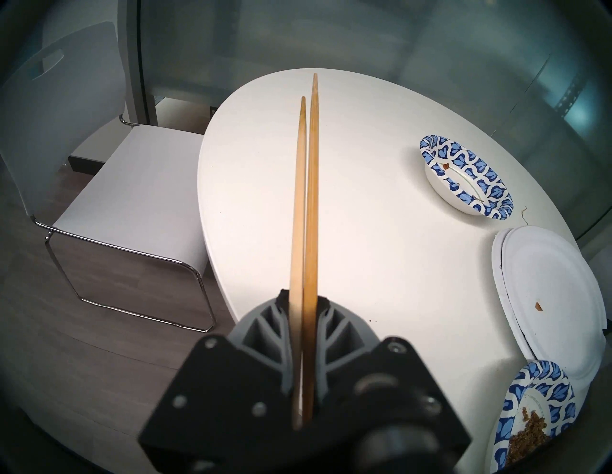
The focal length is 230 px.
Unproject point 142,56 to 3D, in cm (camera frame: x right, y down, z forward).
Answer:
(-58.2, -64.0, 67.3)

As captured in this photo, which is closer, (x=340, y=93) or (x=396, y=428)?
(x=396, y=428)

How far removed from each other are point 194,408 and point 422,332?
211 mm

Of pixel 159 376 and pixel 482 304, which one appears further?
pixel 159 376

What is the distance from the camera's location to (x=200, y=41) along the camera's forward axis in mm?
658

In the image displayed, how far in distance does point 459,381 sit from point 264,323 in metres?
0.206

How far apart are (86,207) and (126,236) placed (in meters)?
0.160

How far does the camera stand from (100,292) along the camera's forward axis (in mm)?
772

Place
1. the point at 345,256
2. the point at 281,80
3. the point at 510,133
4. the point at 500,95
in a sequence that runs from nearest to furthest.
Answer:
1. the point at 345,256
2. the point at 281,80
3. the point at 500,95
4. the point at 510,133

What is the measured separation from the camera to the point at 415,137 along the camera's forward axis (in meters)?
0.445

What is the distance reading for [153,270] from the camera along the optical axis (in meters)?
0.882

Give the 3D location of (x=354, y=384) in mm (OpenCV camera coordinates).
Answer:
(14, 43, 63)

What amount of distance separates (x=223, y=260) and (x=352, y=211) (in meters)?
0.156

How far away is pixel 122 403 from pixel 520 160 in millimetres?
1836

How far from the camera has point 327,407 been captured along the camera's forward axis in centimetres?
5.6

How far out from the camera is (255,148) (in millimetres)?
293

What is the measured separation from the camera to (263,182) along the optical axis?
262mm

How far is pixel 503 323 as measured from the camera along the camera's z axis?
0.771ft

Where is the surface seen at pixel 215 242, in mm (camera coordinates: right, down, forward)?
(-79, 6, 203)

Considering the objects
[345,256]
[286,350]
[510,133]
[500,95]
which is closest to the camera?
[286,350]

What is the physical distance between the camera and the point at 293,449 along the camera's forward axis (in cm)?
4.3

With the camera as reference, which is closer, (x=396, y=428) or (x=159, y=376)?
(x=396, y=428)

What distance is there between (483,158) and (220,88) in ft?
2.862
